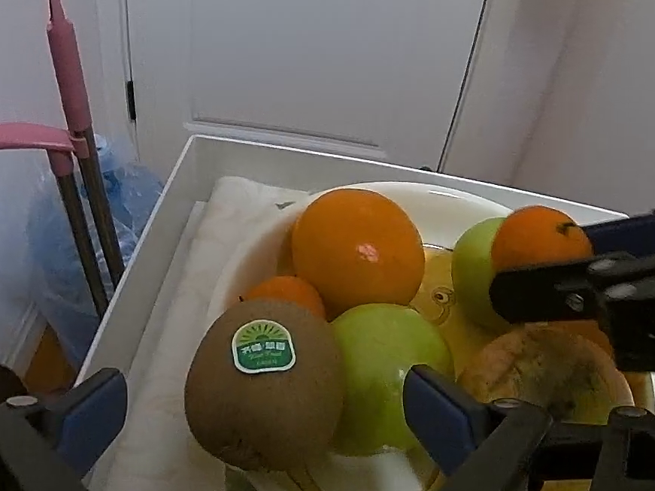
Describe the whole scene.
A plate of assorted fruit sits on a cloth inside a white box, with dark gripper fingers reaching in around it. Behind the box are a white door and pale walls, and to the left are pink-topped poles and a bluish plastic bag.
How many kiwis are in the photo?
One kiwi.
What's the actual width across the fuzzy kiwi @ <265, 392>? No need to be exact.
49 mm
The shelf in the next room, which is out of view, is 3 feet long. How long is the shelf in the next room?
3 feet.
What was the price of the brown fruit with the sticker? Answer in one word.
Unknown
